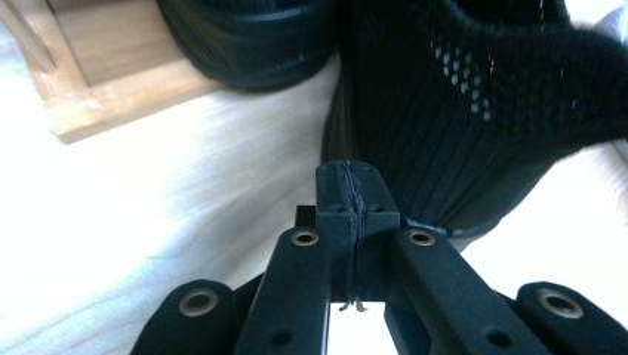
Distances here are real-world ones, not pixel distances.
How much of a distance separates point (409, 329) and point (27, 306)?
0.482 ft

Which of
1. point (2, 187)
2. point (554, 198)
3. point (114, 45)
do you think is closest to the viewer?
point (2, 187)

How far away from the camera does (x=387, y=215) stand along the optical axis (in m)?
0.079

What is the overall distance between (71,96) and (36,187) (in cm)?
4.6

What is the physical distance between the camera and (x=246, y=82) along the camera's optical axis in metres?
0.162

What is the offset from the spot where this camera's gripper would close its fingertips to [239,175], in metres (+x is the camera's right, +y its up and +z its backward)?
(-0.048, 0.009, -0.052)

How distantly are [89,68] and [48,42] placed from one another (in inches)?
0.96

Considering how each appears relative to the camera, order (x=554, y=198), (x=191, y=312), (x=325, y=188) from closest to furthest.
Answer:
(x=191, y=312), (x=325, y=188), (x=554, y=198)

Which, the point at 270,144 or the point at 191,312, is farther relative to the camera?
the point at 270,144

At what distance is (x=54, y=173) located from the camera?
0.148 metres

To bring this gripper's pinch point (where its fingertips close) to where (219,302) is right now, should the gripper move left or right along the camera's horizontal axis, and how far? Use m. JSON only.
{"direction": "left", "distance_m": 0.027}

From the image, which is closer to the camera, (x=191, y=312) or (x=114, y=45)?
(x=191, y=312)

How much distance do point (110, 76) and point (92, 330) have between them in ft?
0.406

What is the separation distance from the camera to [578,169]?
8.37 inches

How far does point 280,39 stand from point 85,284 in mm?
136

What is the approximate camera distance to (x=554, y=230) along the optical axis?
189mm

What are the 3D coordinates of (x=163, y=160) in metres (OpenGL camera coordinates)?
(-0.076, 0.009, -0.161)

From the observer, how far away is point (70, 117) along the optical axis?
0.501ft

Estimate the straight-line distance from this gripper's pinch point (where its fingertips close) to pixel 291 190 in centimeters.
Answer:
5.9

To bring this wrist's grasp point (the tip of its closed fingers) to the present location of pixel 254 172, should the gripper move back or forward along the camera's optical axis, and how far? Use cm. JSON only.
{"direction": "forward", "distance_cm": 5.5}

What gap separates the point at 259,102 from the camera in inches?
7.31

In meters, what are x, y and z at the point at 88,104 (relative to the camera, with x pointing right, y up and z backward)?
(-0.111, 0.036, -0.156)

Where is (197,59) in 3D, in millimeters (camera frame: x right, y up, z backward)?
(-61, 62, -168)

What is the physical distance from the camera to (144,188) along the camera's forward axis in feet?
0.504

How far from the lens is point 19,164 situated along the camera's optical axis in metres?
0.147

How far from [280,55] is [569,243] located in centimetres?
19.6

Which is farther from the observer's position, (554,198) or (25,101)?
(554,198)
